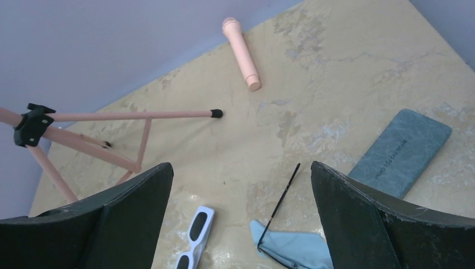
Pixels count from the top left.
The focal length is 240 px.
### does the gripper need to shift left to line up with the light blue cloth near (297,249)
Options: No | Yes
No

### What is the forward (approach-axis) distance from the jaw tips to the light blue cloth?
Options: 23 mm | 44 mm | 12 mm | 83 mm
44 mm

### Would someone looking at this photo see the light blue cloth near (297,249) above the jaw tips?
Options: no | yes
no

